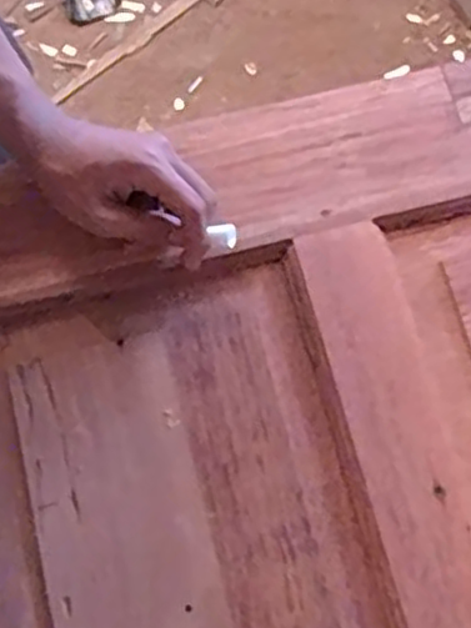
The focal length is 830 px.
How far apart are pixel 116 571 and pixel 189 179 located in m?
0.247

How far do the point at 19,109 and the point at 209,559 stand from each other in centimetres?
30.4

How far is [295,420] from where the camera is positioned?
54.5 cm

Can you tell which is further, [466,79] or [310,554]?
[466,79]

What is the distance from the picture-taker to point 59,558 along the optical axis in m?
0.517

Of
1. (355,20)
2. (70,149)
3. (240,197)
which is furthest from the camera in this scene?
(355,20)

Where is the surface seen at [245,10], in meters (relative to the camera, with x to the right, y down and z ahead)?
(0.020, -0.598, 1.600)

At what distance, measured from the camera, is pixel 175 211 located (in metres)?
0.520

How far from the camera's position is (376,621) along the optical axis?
520 mm

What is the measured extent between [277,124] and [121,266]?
0.152 meters

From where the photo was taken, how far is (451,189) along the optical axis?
57.1 cm

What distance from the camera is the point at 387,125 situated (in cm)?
58.7

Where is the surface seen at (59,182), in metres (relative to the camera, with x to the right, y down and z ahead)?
(-0.112, -0.083, 0.519)

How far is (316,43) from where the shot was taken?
5.203 feet

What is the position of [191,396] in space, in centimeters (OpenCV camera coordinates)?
(-2.9, 5.4, 54.6)

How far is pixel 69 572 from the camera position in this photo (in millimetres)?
515

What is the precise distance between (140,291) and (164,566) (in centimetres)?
17.7

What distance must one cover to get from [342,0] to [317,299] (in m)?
1.247

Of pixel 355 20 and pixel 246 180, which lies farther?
pixel 355 20

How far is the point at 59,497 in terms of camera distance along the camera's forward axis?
0.525 m

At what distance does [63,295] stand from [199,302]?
92 mm

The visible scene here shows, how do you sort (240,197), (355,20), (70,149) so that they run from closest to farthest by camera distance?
(70,149), (240,197), (355,20)
